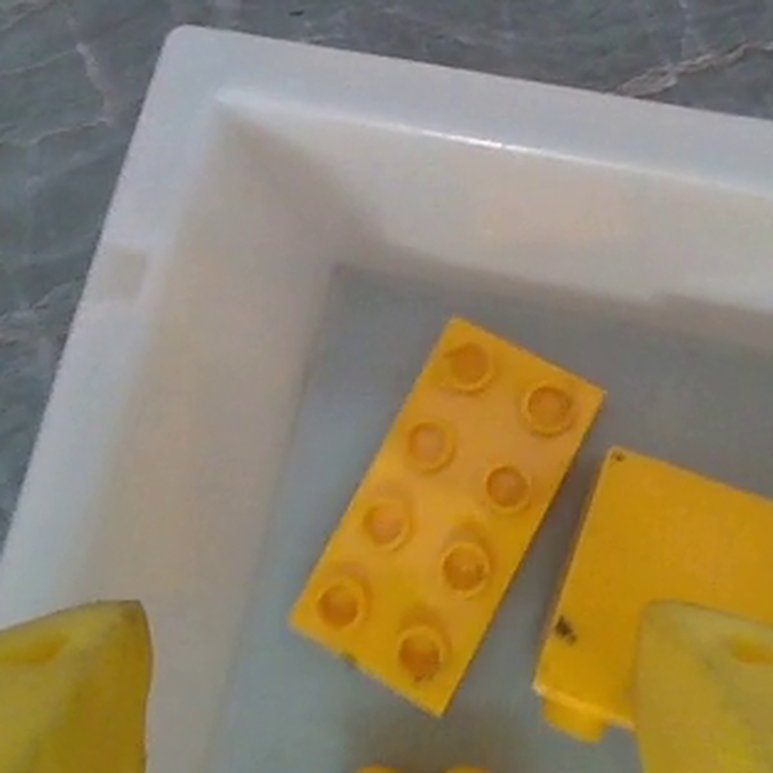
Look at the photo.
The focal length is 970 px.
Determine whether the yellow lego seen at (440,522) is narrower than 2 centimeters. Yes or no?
no

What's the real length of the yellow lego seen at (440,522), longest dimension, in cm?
6 centimeters

